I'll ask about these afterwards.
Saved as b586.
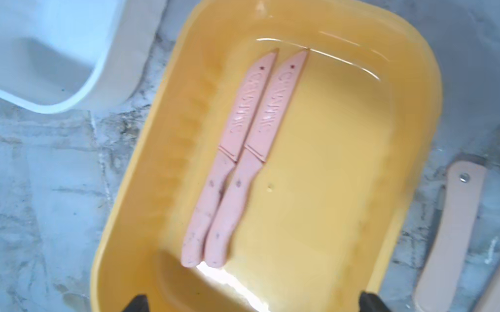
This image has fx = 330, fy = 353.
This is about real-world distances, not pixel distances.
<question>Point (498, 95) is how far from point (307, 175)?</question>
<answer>14.1 cm</answer>
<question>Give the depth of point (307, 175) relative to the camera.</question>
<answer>25.1 cm</answer>
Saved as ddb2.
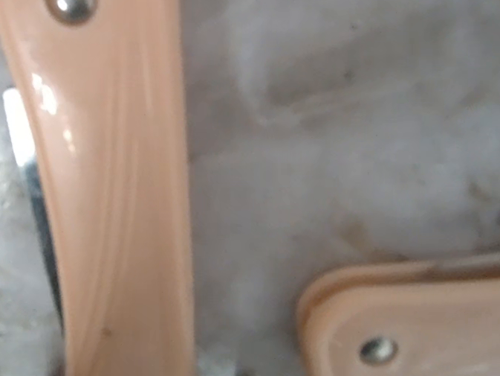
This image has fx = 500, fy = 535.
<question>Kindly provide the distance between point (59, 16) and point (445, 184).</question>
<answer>6.0 cm</answer>
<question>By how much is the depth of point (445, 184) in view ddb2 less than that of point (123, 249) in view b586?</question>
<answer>15.2 cm</answer>
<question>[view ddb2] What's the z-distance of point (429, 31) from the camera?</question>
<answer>6.9 cm</answer>
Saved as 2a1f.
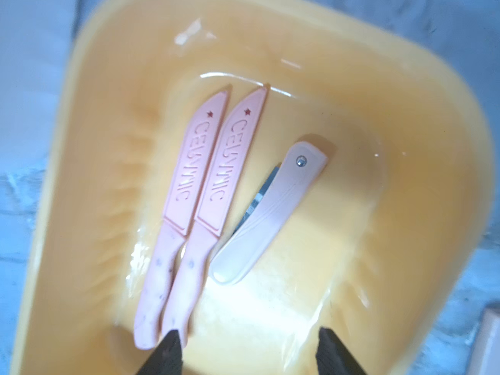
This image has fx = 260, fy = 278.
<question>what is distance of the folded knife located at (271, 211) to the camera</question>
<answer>15.0 cm</answer>
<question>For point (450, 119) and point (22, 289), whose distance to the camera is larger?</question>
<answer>Point (22, 289)</answer>
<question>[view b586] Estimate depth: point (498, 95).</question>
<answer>22.2 cm</answer>
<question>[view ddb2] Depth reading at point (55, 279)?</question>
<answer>7.9 cm</answer>
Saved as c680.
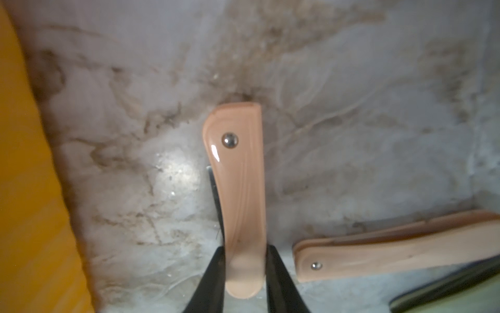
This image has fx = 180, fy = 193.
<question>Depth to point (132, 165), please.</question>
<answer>7.7 cm</answer>
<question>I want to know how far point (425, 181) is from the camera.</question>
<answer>7.8 cm</answer>
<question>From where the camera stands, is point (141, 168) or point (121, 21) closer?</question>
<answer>Point (121, 21)</answer>
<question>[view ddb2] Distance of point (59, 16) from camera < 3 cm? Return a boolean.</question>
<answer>False</answer>
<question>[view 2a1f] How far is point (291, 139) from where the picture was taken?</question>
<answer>15.4 cm</answer>
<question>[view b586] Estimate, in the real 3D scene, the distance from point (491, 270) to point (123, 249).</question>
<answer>24.6 cm</answer>
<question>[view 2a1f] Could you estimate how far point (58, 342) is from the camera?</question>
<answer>13.5 cm</answer>
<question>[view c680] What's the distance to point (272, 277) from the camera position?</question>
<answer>7.3 cm</answer>
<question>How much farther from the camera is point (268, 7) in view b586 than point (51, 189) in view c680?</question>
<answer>15.8 cm</answer>
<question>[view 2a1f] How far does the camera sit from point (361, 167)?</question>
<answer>14.9 cm</answer>
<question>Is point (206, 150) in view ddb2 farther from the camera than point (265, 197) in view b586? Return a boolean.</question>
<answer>False</answer>
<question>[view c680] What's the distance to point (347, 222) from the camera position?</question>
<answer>8.8 cm</answer>
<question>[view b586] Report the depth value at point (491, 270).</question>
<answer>22.3 cm</answer>
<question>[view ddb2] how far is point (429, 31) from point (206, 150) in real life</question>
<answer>3.2 cm</answer>
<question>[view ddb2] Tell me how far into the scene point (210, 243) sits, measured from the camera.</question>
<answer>8.1 cm</answer>
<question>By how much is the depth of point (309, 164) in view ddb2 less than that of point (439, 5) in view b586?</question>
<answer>15.6 cm</answer>
